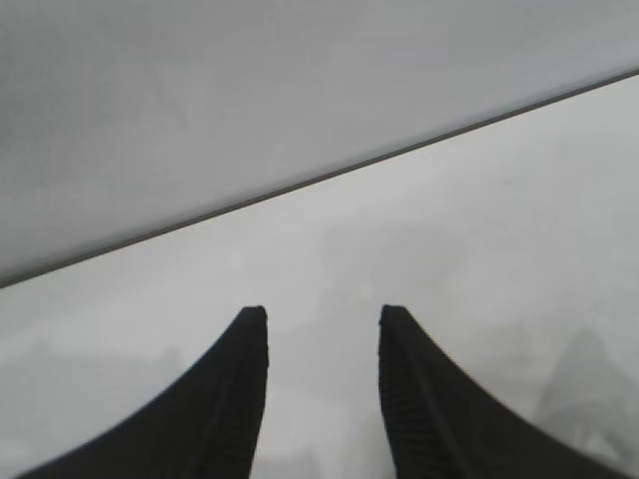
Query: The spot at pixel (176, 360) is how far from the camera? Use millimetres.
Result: 271 millimetres
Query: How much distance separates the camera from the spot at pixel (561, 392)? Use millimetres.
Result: 319 millimetres
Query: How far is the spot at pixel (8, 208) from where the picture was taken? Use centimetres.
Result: 22.8 centimetres
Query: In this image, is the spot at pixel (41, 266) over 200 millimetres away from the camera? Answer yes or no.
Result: Yes
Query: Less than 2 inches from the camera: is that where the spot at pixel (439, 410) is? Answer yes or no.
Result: No
